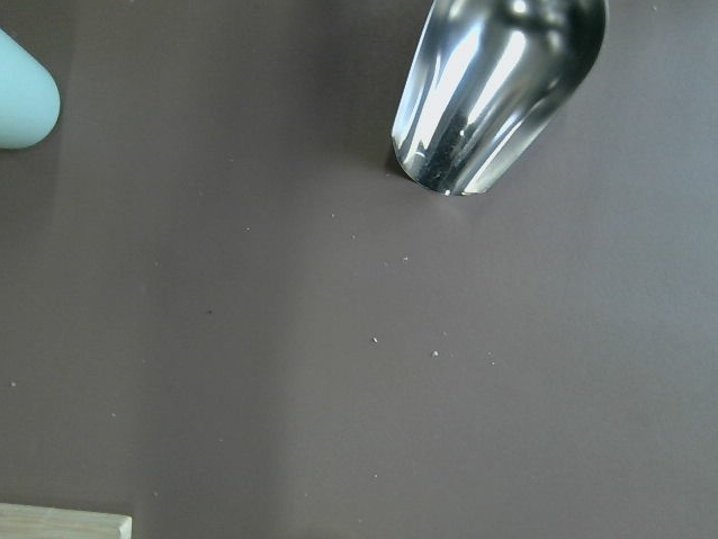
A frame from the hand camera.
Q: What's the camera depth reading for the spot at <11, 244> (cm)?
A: 32.8 cm
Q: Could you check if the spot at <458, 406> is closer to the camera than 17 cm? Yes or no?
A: no
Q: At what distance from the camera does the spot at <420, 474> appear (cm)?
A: 34.1 cm
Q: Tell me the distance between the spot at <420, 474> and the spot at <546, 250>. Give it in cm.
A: 16.8 cm
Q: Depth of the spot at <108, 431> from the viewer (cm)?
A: 33.3 cm
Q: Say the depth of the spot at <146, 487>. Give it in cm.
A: 33.5 cm
